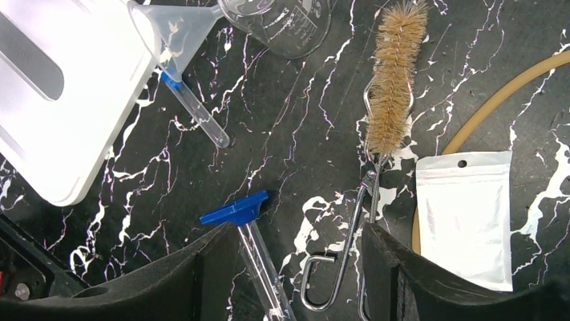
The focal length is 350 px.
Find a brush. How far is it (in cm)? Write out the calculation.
Location: (401, 34)
Edge pixels: (374, 72), (413, 80)
Size in pixels = sqrt((413 - 374)^2 + (80 - 72)^2) = 40 px
Actual size: about 2.5 cm
Distance from the camera = focal length * actual size / size in pixels = 350 * 2.5 / 40 = 21.9 cm
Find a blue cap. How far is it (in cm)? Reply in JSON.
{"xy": [238, 213], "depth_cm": 24.3}
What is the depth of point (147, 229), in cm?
32.9
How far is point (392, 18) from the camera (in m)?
0.210
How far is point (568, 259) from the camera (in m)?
0.223
